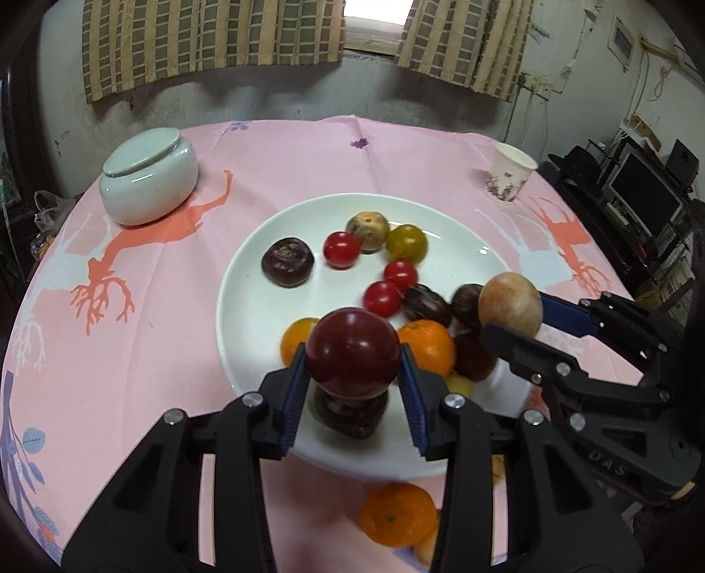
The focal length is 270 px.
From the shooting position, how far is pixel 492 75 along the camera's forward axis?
1.989 feet

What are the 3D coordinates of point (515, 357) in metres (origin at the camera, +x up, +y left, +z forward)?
(-0.036, -0.075, 0.105)

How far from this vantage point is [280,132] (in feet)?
1.32

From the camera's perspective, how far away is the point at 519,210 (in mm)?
362

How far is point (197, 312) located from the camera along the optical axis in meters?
0.20

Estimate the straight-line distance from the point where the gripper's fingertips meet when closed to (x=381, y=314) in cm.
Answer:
7.1

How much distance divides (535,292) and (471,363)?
0.226 feet

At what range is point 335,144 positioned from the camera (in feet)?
1.27

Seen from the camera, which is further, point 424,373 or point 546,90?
point 546,90

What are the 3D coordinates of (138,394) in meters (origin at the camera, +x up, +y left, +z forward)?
(-0.087, 0.162, 0.143)

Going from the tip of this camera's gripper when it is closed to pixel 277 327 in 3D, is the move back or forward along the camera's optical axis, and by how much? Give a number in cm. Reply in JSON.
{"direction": "forward", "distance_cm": 6.7}

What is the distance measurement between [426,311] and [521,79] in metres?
1.18

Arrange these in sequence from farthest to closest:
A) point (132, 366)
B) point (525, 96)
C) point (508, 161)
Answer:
point (525, 96) > point (508, 161) > point (132, 366)

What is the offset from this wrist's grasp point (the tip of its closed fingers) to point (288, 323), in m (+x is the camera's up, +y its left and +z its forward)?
(0.001, 0.048, 0.070)

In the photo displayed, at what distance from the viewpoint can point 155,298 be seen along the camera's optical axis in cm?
19.4

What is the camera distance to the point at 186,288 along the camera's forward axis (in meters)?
0.21

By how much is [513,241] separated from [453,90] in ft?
2.70

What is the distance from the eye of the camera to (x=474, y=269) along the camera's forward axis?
0.26m

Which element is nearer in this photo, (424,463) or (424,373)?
(424,373)

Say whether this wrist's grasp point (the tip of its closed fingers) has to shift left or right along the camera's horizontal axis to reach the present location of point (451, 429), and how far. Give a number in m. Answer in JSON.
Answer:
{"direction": "right", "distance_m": 0.030}

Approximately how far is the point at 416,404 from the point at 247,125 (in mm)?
509

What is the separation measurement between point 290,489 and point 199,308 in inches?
6.11

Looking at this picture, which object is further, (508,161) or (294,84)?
(294,84)

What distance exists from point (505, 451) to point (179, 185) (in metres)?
0.35

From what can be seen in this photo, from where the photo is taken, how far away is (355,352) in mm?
94

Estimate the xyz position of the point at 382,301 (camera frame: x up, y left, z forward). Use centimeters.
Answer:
(-1.6, -2.2, 19.7)

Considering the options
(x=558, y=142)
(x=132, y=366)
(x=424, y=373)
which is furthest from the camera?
(x=558, y=142)
